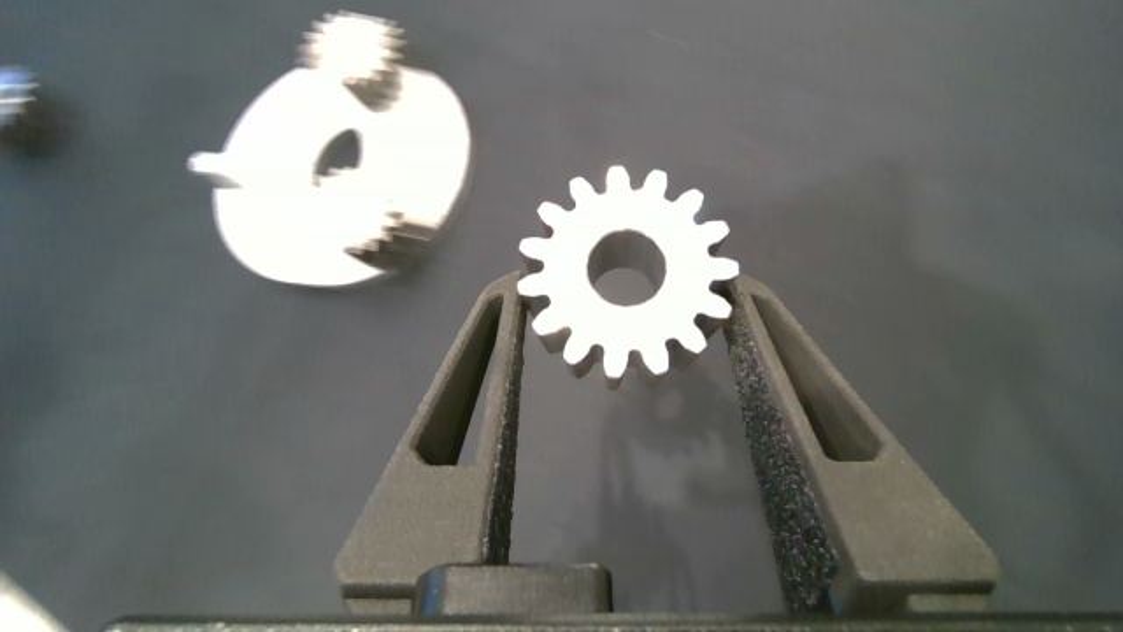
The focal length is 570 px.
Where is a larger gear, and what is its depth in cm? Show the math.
Position in the image: (625, 229)
Edge pixels: (544, 341), (694, 219)
Size in pixels = sqrt((694 - 544)^2 + (341 - 219)^2) = 193 px
Actual size: about 3.8 cm
Distance from the camera = focal length * actual size / size in pixels = 570 * 3.8 / 193 = 11.2 cm
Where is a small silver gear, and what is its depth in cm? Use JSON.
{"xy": [353, 43], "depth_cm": 30.2}
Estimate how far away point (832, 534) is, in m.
0.069
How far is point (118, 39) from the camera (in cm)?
40.7
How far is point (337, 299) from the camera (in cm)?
29.9
